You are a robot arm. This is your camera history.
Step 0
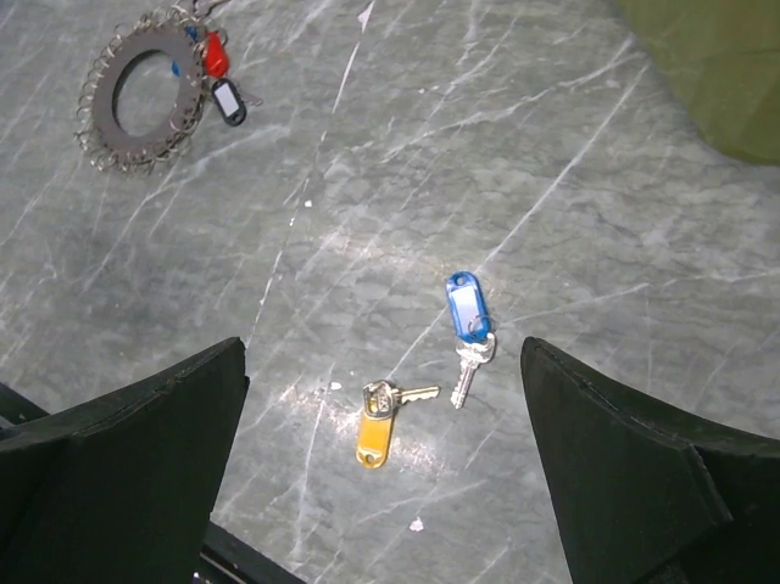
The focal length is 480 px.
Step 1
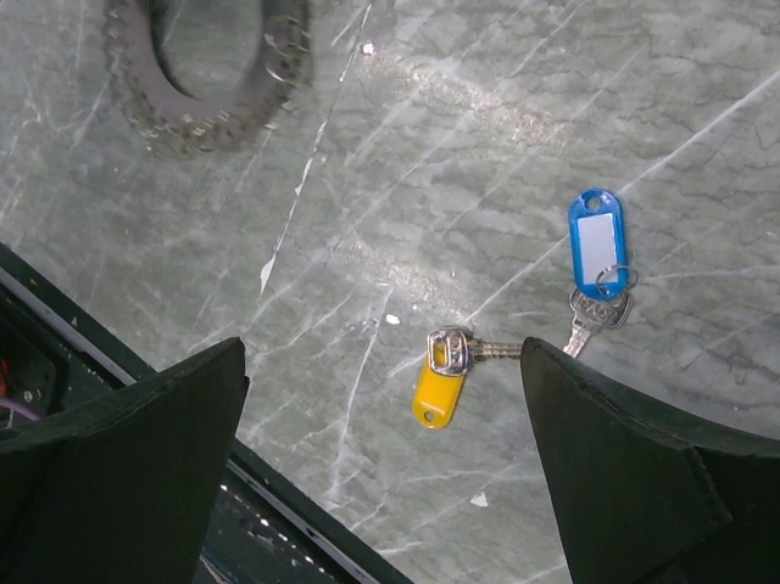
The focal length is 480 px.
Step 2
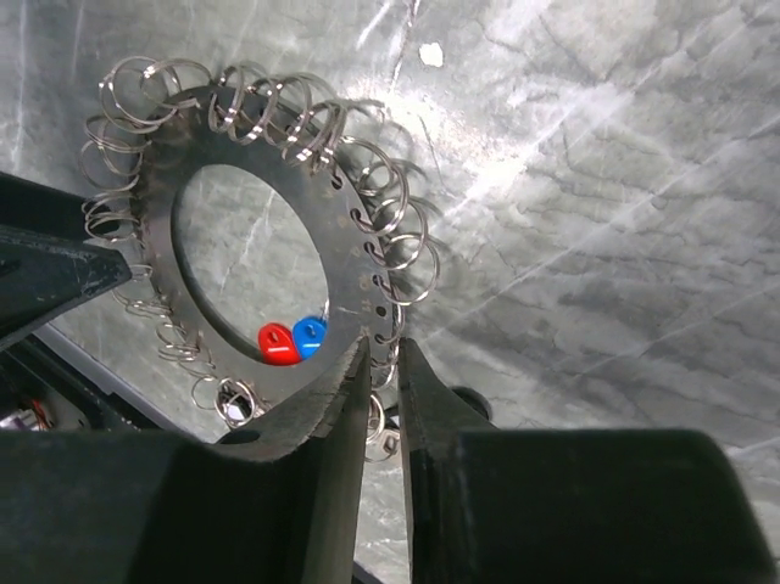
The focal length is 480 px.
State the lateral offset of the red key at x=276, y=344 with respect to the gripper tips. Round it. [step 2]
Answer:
Should be 0.05 m left.
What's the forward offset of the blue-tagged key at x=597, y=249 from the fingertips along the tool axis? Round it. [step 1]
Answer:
0.07 m more.
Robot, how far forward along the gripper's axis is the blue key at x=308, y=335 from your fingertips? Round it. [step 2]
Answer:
0.03 m.
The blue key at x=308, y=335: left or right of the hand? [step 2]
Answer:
I'd say left.
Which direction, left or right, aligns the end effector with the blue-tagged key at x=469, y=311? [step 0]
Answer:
From what I can see, right.
